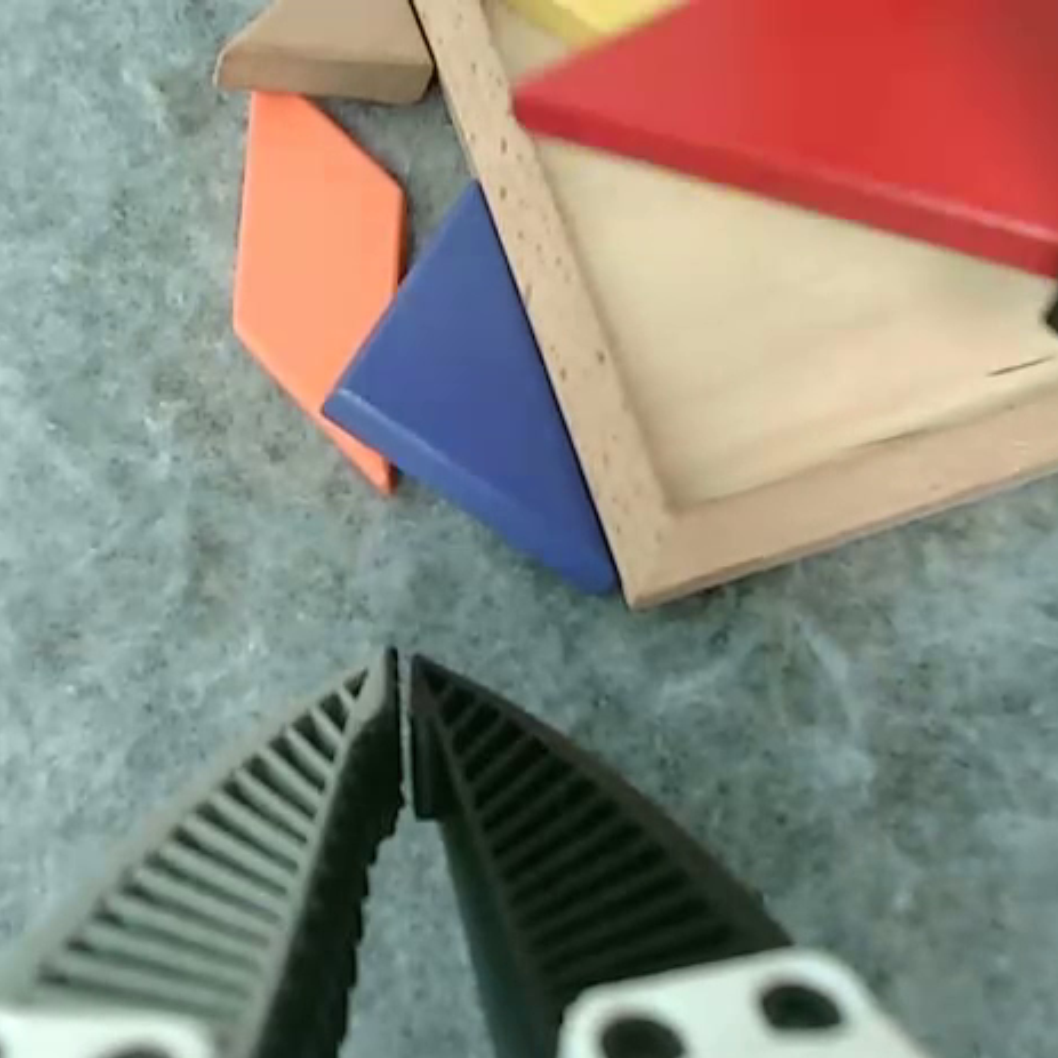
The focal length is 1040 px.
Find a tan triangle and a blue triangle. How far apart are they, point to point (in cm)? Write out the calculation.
Tan triangle: at (330, 46), depth ≈ 15.1 cm
Blue triangle: at (465, 378), depth ≈ 13.5 cm
Gap across the image ≈ 5.4 cm
Depth gap = 15.1 - 13.5 = 1.6 cm
Straight-line distance = sqrt(gap across the image^2 + depth gap^2) = sqrt(5.4^2 + 1.6^2) = 5.6 cm
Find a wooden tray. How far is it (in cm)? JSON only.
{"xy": [576, 389], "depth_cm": 13.3}
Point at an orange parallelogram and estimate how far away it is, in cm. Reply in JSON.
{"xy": [314, 241], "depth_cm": 14.9}
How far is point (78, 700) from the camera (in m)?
0.139
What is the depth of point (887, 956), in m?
0.130
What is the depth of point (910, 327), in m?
0.139
